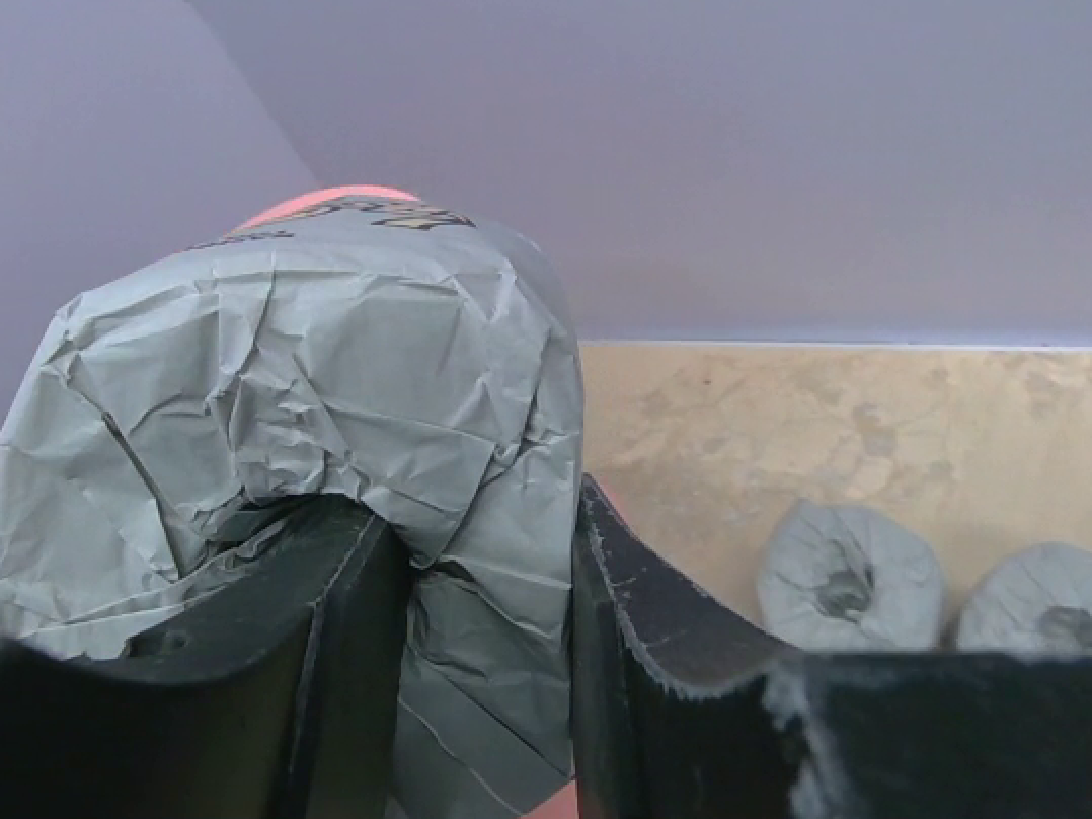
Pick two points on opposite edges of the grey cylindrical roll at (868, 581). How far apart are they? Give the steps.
Physical span ≈ 10.0 cm
Edge pixels: (761, 570), (944, 589)
Apparent span = √((944 - 761)² + (589 - 570)²) = 184 px
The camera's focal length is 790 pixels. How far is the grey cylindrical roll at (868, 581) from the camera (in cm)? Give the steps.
Depth = focal length · physical span / apparent span = 790 · 10.0 / 184 = 42.9 cm
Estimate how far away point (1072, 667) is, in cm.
3.2
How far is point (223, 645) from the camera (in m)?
0.069
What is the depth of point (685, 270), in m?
0.656
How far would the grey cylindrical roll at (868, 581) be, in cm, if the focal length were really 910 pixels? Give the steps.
Depth = focal length · physical span / apparent span = 910 · 10.0 / 184 = 49.5 cm
